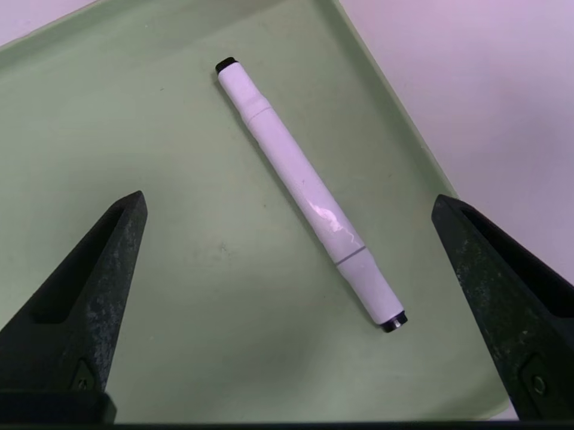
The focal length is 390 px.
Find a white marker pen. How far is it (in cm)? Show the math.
Pixel: (348, 252)
Edge pixels: (223, 60), (397, 327)
Size in the image = sqrt((397 - 223)^2 + (327 - 60)^2) = 319 px
Real size ≈ 15.1 cm
Depth = focal length * real size / size in the image = 390 * 15.1 / 319 = 18.5 cm
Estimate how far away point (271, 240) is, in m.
0.189
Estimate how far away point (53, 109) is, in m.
0.213
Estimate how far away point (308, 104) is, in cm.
20.1
